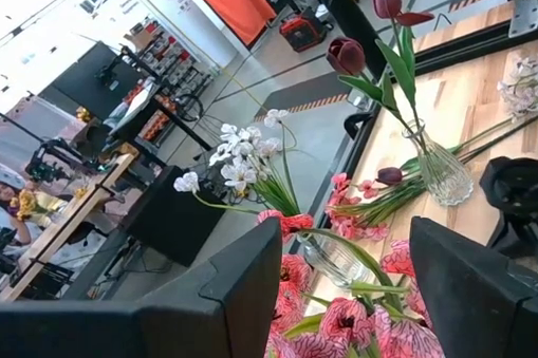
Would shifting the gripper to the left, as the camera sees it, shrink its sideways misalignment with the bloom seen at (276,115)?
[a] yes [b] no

a

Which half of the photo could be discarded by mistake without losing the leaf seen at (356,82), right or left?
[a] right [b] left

b

